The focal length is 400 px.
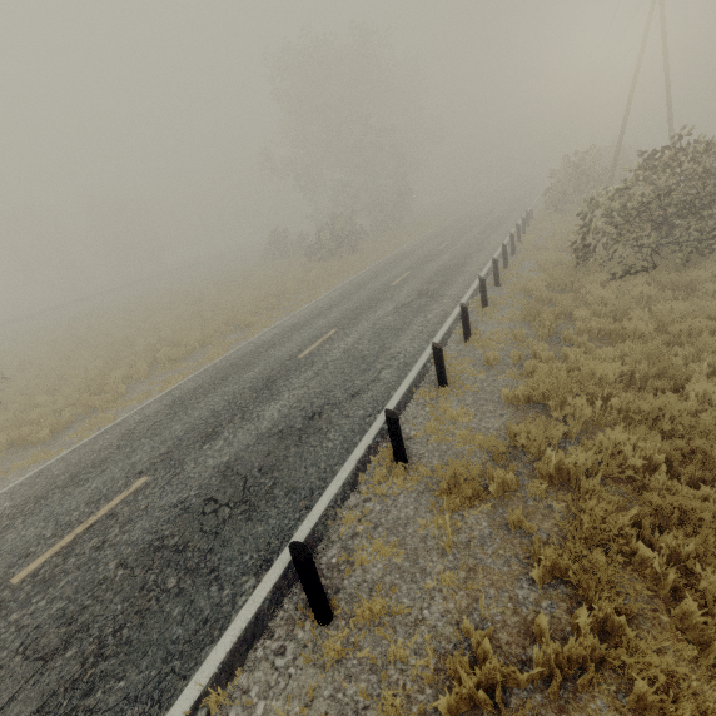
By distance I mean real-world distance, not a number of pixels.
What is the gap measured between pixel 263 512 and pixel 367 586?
1960 millimetres

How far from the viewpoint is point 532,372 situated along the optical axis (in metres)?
8.15

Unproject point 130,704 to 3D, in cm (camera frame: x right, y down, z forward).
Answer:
(-216, 329, 372)

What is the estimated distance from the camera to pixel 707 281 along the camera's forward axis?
10.5 meters

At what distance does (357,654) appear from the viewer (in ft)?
12.6

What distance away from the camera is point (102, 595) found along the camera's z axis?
4.92 metres

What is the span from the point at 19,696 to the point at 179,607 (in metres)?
1.58

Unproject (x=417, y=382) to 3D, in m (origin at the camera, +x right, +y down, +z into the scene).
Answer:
(1.29, 0.54, 8.79)

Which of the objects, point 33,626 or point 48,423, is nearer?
point 33,626

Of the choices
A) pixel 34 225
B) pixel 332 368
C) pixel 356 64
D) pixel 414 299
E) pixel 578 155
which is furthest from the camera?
pixel 34 225

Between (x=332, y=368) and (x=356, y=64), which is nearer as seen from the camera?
(x=332, y=368)

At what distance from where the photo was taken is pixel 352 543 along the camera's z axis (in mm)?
5155

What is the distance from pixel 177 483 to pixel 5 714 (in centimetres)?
330

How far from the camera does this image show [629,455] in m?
5.07

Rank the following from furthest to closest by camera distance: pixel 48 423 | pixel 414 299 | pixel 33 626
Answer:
pixel 414 299
pixel 48 423
pixel 33 626

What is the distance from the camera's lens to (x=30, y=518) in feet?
22.4

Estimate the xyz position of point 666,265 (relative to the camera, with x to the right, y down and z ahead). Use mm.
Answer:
(9600, -2854, 12666)

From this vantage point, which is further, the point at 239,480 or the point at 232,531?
the point at 239,480

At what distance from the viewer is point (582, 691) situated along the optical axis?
127 inches
